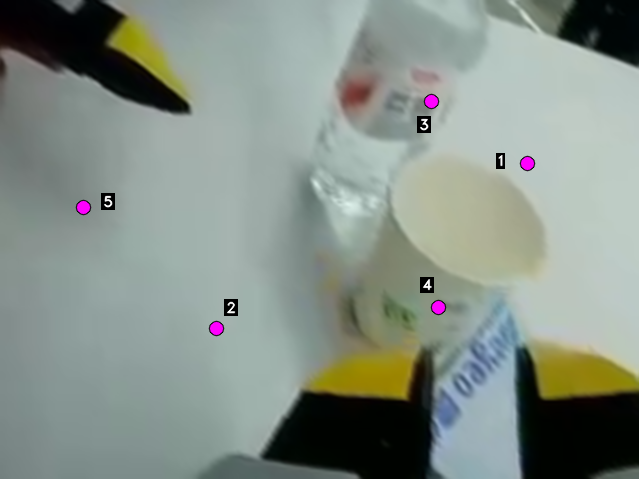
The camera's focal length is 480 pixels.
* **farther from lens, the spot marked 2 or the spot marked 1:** the spot marked 1
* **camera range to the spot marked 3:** 0.22 metres
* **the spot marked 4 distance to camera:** 0.19 metres
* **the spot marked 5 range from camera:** 0.24 metres
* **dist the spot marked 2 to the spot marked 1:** 0.29 metres
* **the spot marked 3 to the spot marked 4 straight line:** 0.10 metres
